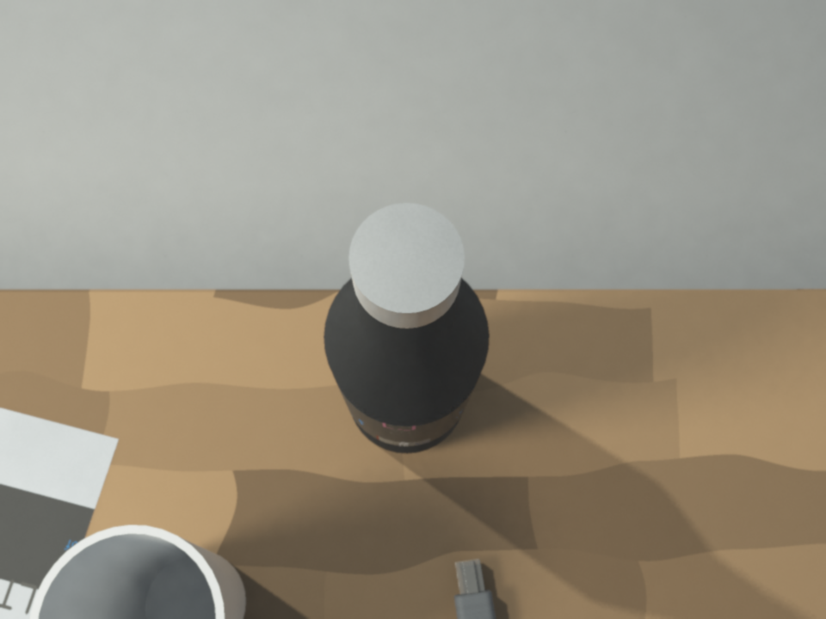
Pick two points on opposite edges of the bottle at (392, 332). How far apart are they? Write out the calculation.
Actual size ~ 5.7 cm
Edges: (326, 354), (481, 303)
Size in pixels = sqrt((481 - 326)**2 + (354 - 303)**2) = 163 px
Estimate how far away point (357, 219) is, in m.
1.192
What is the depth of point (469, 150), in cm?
121.8
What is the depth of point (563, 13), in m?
1.273
